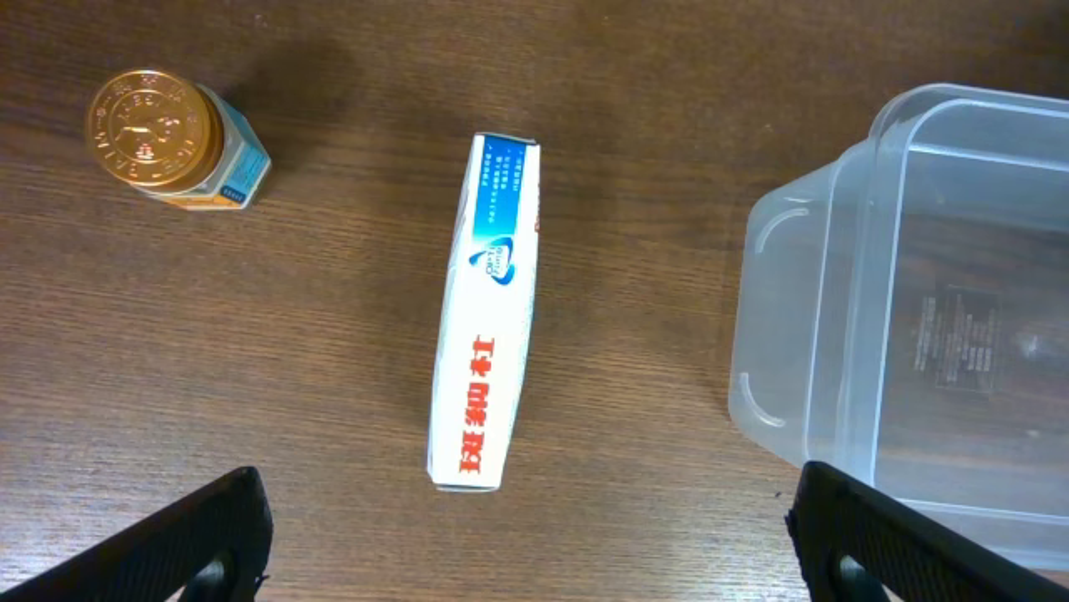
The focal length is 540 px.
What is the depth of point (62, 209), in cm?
21.9
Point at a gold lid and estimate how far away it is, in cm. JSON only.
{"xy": [154, 124], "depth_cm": 17.3}
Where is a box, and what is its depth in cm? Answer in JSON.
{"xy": [488, 301], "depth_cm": 18.7}
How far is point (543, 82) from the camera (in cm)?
23.9
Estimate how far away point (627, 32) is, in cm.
24.4
